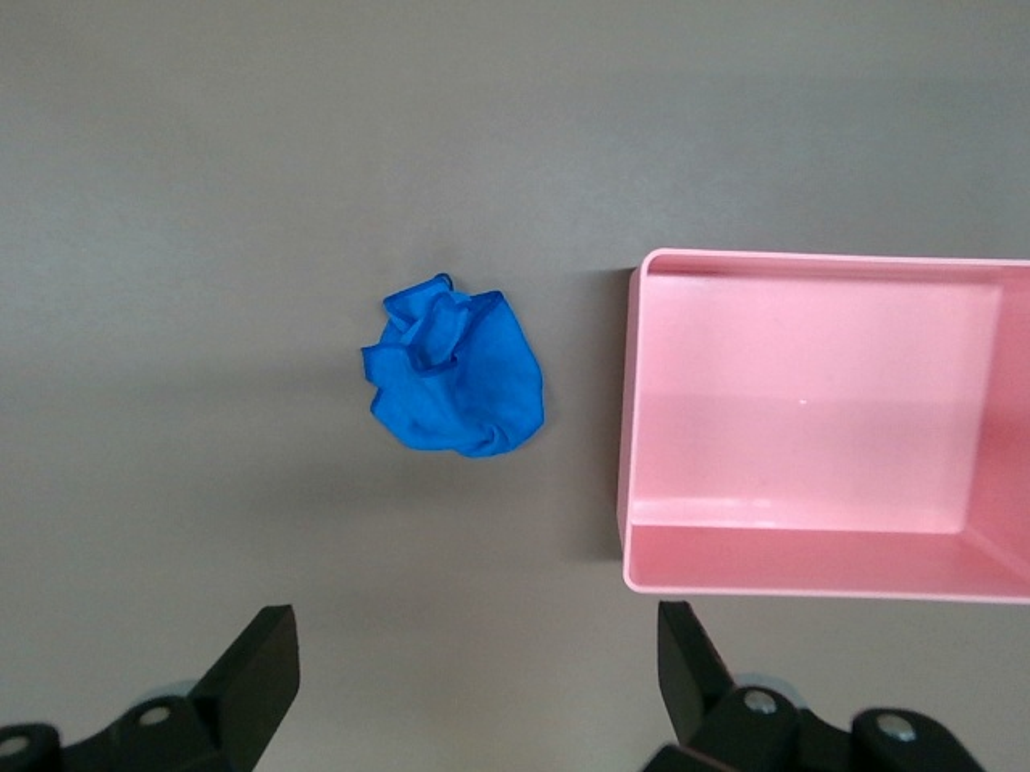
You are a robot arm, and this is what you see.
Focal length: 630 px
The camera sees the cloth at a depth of 19.6 inches.
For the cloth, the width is 5.6 inches.
